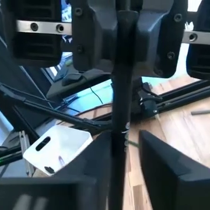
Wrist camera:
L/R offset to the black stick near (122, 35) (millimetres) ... 4 left
